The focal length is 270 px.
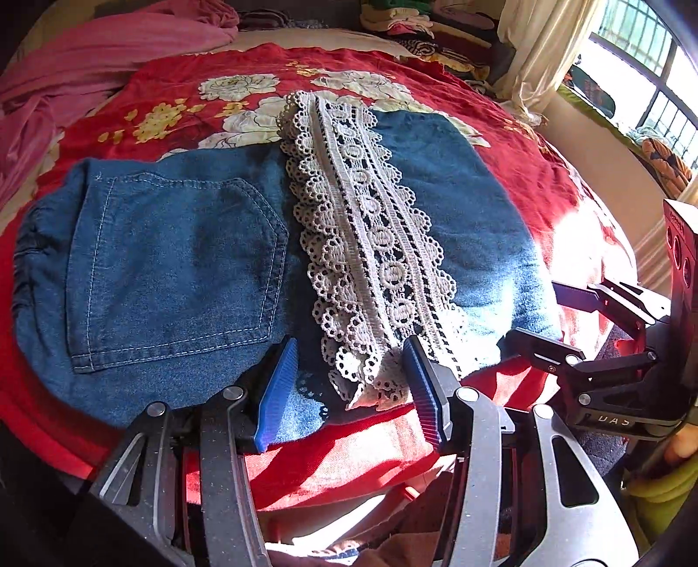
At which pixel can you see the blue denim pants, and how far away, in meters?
(174, 266), 0.103 meters

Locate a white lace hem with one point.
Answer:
(371,244)

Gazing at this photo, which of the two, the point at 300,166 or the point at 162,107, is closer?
the point at 300,166

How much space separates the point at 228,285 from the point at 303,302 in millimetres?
35

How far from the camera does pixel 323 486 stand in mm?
104

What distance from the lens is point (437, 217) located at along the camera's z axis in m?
0.150

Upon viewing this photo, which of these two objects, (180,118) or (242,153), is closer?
(242,153)

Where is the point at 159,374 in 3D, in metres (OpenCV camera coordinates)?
(-0.071, 0.036, 0.079)

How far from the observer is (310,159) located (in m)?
0.145

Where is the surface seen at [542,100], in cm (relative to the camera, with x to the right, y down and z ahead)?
(120.0, -110.4, 104.9)

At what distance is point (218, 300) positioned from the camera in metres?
0.106

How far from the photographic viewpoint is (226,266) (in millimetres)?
114

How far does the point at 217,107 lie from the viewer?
0.223 metres

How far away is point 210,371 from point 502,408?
0.105 metres

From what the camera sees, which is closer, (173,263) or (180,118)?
(173,263)

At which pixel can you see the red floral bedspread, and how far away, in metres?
(183, 87), 0.240 metres

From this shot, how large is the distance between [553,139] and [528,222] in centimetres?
174.5

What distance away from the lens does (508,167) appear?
25.2cm

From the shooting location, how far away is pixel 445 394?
7.8 cm

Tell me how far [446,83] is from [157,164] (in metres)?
0.601
